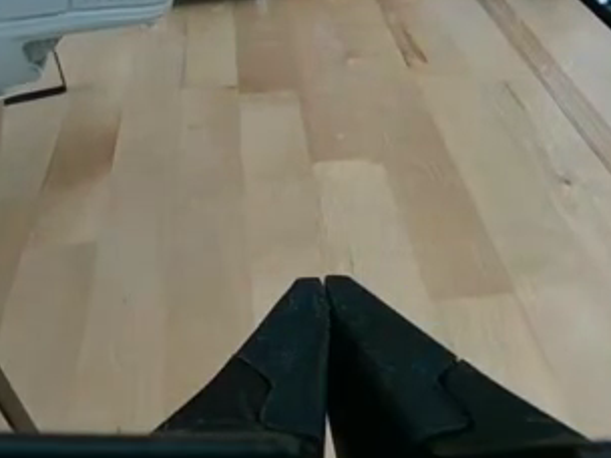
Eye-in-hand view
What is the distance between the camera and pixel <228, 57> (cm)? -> 56.8 cm or so.
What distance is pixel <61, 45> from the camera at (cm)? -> It's roughly 59.5 cm from the lens.
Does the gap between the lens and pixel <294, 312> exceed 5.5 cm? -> yep
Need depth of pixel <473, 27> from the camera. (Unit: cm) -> I'd estimate 59.5 cm.
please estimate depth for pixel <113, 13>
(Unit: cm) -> Estimated at 23.0 cm.
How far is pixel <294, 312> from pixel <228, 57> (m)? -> That's roughly 0.510 m.
